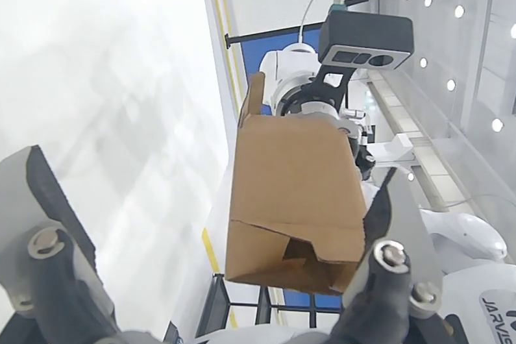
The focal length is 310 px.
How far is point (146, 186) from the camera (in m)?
0.423
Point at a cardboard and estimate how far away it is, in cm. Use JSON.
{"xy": [295, 227], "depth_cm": 16.4}
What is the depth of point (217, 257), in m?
2.470
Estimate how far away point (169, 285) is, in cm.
48.1
